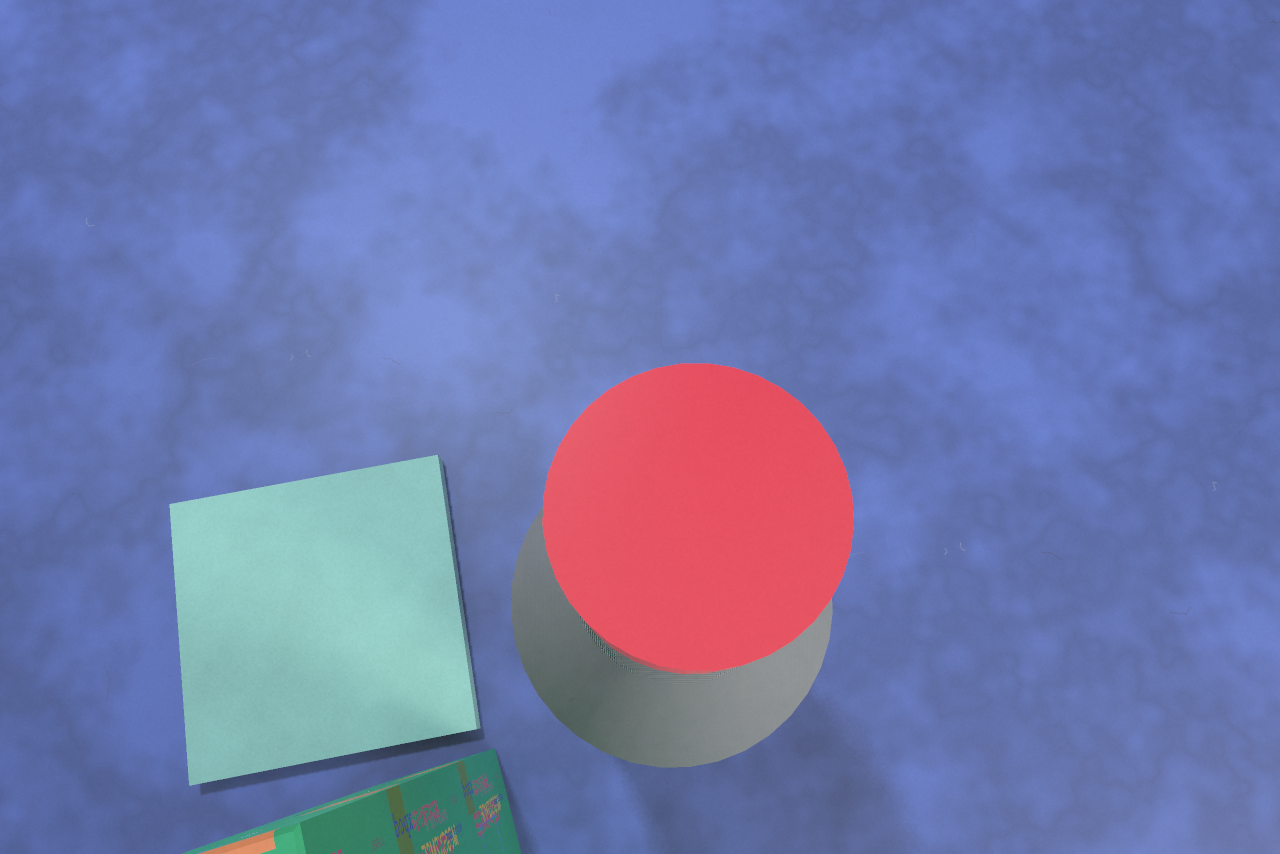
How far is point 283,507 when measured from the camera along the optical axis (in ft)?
1.060

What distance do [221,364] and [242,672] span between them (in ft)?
0.346

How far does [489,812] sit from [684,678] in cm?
16.5

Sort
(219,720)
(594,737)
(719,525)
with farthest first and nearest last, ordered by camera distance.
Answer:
(219,720)
(594,737)
(719,525)

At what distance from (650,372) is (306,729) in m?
0.250

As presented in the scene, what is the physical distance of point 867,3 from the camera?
1.246 ft

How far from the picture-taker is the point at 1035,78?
37.1cm

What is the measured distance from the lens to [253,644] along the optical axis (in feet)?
1.024

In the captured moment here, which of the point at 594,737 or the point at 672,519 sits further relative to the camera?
the point at 594,737

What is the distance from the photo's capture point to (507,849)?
0.281m

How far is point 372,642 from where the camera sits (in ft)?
1.024

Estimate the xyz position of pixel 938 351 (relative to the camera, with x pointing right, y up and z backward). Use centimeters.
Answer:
(10.3, 2.6, -34.4)

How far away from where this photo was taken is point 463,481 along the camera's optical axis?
1.092 feet

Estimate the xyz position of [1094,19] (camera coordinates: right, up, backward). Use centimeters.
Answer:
(17.2, 15.4, -37.8)

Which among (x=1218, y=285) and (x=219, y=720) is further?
(x=1218, y=285)

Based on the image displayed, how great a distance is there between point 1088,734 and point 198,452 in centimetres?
30.2

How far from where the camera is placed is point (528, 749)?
1.020 feet
